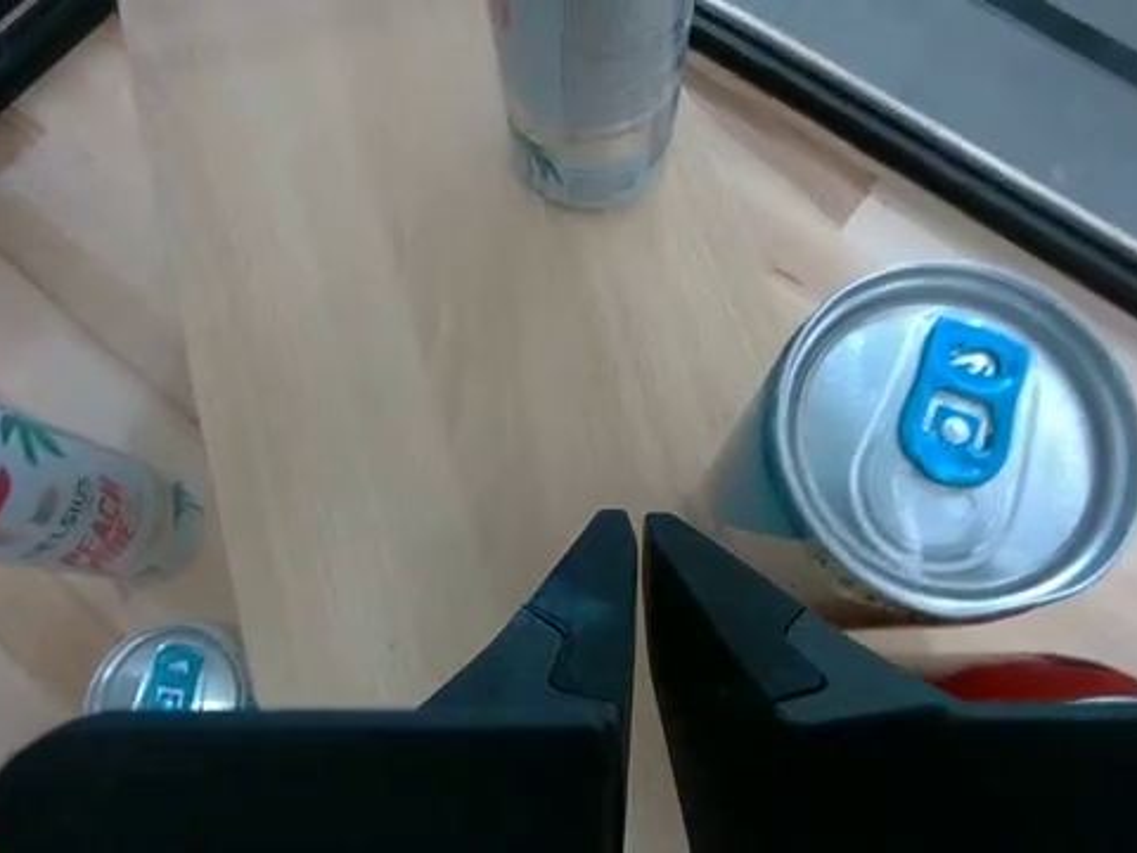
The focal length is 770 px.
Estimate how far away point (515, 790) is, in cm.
3.4
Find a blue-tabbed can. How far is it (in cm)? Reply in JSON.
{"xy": [939, 463], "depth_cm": 10.6}
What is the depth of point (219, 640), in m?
0.249
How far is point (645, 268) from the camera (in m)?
0.263
